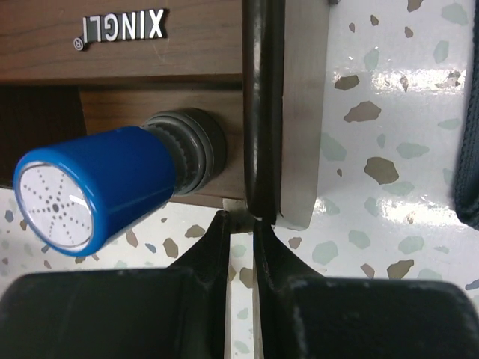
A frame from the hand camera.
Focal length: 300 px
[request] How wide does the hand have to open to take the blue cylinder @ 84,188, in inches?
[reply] 1.0 inches wide.
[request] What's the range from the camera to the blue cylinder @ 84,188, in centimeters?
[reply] Estimated at 6.3 centimeters.
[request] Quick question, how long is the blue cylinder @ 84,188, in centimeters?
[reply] About 3.8 centimeters, I think.
